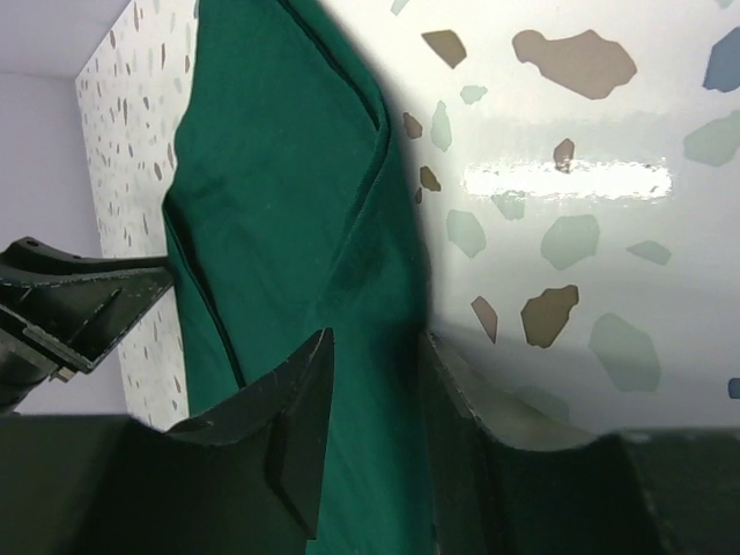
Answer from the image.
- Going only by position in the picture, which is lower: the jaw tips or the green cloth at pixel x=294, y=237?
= the jaw tips
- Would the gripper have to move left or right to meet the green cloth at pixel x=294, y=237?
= left
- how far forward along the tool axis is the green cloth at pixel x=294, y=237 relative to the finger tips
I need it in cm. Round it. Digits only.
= 6
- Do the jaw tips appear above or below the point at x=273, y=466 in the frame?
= above
